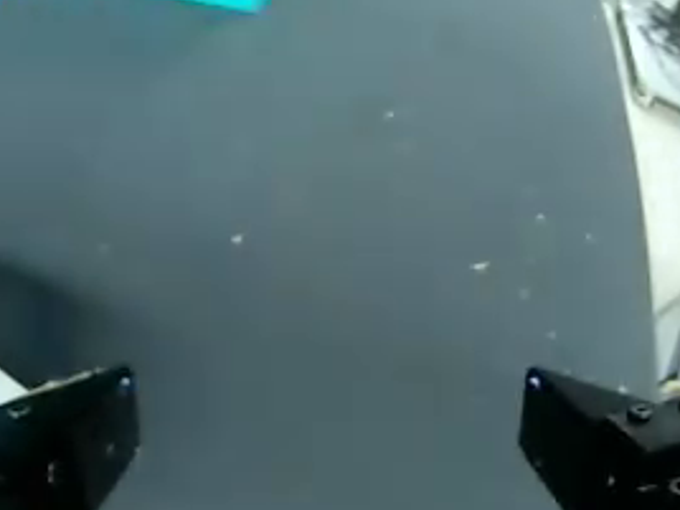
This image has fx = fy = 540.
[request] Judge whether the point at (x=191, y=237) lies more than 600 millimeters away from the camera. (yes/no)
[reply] no
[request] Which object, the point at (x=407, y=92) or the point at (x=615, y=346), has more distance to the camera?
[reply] The point at (x=407, y=92) is the more distant one.
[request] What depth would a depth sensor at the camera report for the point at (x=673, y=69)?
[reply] Roughly 1747 millimeters from the viewpoint.
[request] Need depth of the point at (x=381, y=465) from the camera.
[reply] It's roughly 288 millimeters from the lens.
